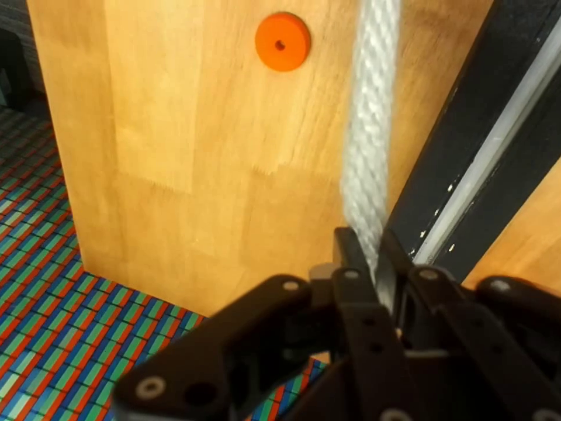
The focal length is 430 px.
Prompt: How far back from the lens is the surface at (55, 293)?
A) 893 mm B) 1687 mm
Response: A)

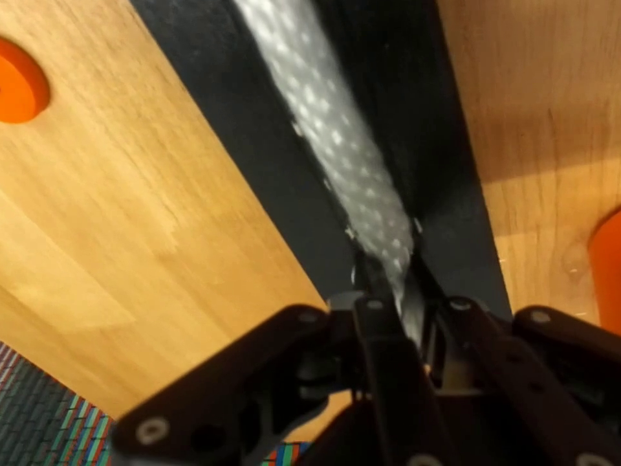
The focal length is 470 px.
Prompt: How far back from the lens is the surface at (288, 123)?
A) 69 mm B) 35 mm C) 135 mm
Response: C)

